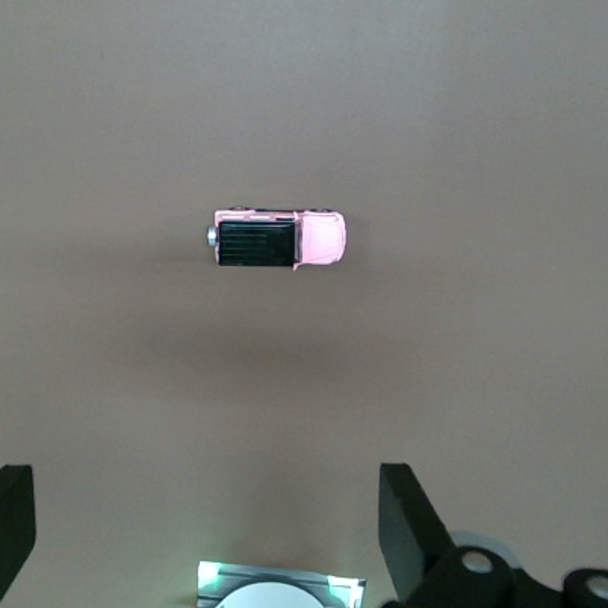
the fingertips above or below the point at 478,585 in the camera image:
above
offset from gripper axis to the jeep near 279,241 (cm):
right: 4.1, up: 3.8
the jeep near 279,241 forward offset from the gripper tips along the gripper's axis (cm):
38.4
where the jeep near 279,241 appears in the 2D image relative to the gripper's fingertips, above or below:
above
